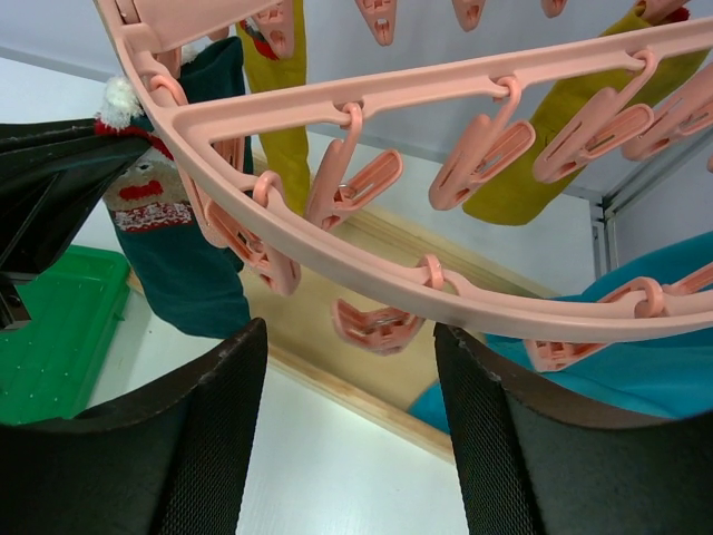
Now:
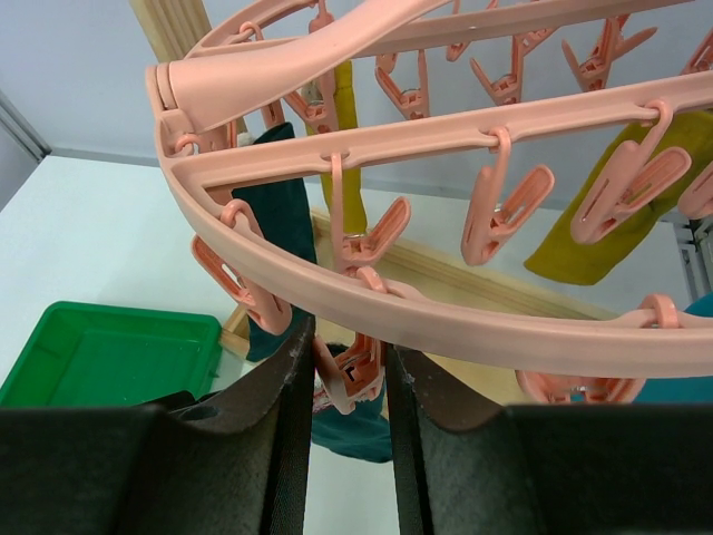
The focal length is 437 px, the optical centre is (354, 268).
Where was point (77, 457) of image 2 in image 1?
on the gripper
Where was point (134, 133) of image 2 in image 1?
[20, 20]
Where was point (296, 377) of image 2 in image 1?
on the gripper
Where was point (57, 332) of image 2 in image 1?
out of view
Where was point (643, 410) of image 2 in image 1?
on the gripper
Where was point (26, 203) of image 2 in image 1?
out of view
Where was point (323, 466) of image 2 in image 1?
hidden
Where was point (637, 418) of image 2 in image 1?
on the gripper
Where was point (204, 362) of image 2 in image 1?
[108, 304]
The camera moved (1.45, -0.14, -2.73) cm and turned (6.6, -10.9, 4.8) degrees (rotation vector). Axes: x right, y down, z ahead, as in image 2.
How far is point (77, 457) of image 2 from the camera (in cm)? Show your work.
In image 1: it moves with the camera, so can't triangulate
Estimated depth ~ 3.2 cm
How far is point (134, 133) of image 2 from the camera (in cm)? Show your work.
In image 1: (20, 20)
Lens distortion: small
Corrected for the turn = (20, 20) rotated by (-6.6, 10.9, -4.8) degrees = (134, 126)
Shift in y = 126 - 133 = -7 px, too small to triangulate
Estimated depth ~ 77.7 cm
